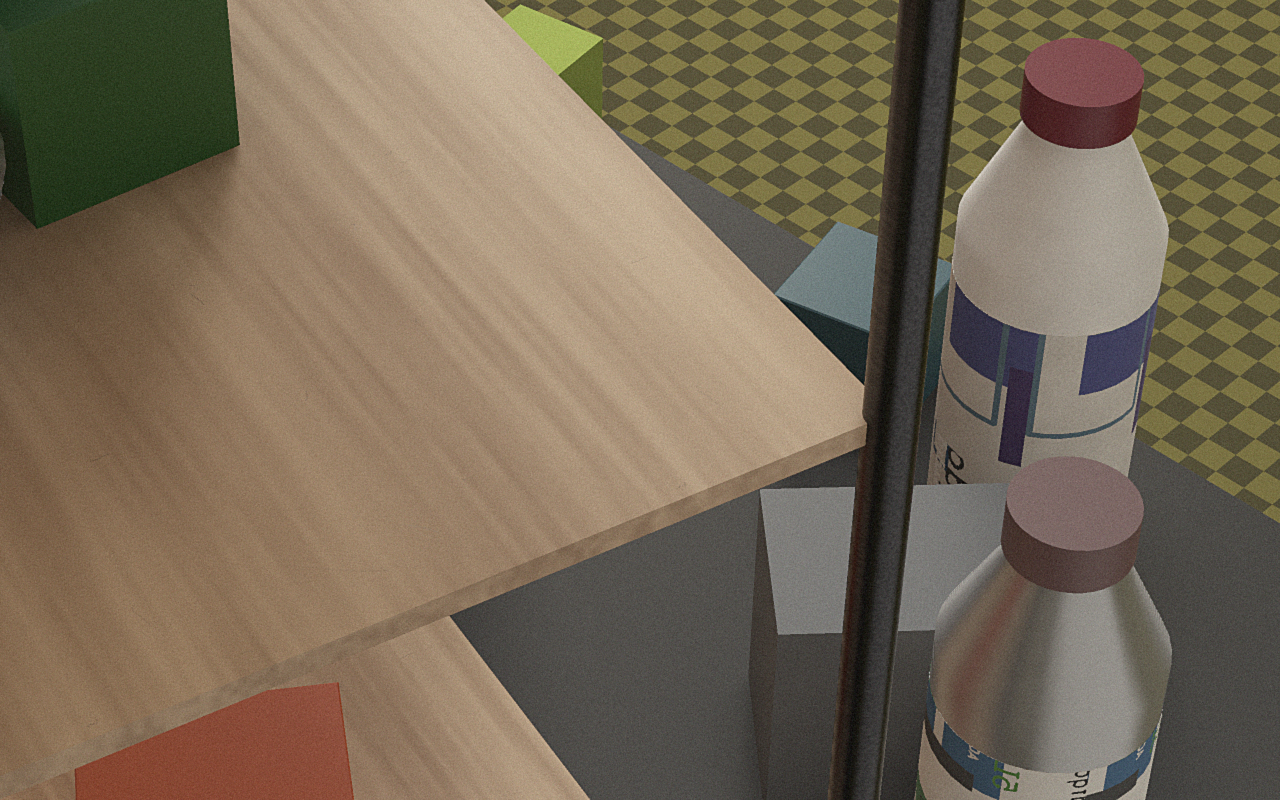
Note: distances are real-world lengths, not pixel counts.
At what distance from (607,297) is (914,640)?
0.605 ft

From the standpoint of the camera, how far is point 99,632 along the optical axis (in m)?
0.510

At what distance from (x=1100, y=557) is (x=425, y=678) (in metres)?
0.224

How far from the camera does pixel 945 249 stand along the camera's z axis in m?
2.095

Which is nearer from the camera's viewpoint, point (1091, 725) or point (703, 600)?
point (1091, 725)

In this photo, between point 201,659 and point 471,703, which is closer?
point 201,659

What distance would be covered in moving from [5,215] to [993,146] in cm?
164.5

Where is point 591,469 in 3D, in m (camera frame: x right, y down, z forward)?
(-0.009, 0.013, 0.542)

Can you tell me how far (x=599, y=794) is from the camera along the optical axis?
0.777 m

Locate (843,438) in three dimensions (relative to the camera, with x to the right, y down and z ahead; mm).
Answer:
(38, 7, 552)

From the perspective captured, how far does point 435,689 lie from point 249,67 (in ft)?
0.726

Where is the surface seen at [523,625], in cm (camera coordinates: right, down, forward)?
(-3.2, 6.2, 82.2)

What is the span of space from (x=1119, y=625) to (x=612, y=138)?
0.519 feet

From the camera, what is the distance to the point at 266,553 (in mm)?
525

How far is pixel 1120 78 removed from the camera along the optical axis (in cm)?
74.8

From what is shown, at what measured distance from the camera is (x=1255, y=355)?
2016 millimetres

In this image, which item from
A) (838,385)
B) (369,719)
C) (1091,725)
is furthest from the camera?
(369,719)

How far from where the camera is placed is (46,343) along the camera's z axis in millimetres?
566

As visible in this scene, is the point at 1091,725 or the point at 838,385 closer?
the point at 838,385

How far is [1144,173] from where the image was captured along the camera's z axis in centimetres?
76.8

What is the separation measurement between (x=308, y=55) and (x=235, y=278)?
0.076m

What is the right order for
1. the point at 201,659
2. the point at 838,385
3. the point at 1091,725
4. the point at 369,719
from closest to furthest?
the point at 201,659 < the point at 838,385 < the point at 1091,725 < the point at 369,719

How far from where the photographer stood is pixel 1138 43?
7.508 feet
